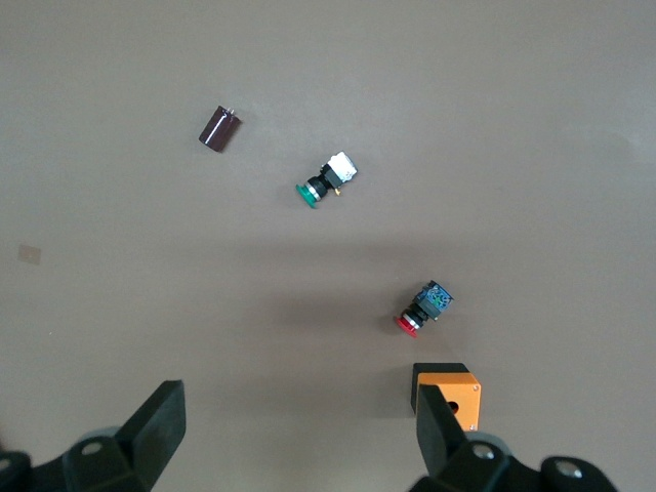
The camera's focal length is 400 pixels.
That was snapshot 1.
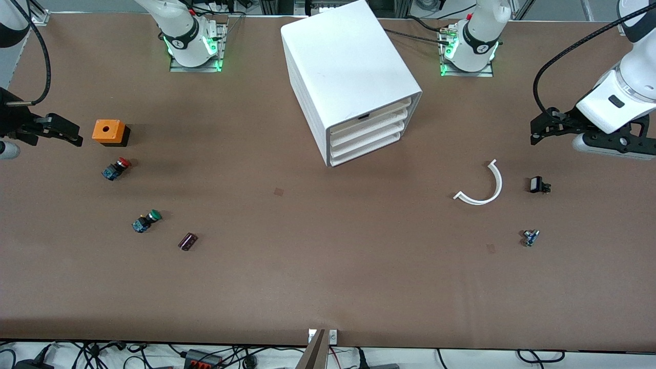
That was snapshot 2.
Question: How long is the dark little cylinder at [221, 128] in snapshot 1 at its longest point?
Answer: 0.052 m.

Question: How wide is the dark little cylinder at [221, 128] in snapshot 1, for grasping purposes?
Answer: 0.033 m.

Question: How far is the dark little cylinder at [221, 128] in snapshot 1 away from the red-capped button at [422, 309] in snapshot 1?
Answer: 0.356 m.

